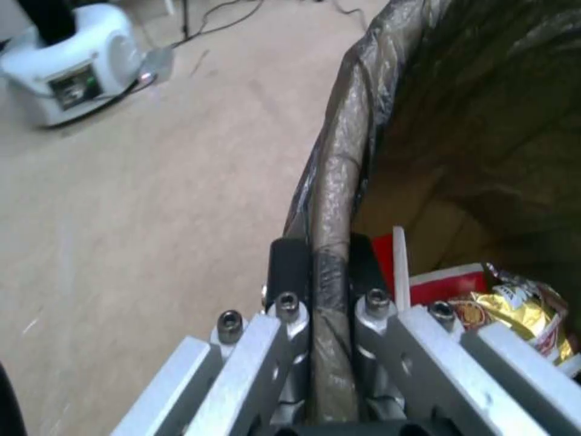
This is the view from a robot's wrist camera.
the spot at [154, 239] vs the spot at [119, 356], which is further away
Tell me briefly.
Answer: The spot at [154, 239] is further away.
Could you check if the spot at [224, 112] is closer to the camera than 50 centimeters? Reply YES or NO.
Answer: NO.
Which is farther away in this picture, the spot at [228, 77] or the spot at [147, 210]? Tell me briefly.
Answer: The spot at [228, 77] is deeper.
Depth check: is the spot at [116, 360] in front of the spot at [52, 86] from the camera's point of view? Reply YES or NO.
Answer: YES.
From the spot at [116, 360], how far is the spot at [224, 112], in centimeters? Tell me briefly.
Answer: Approximately 73.2 centimeters.
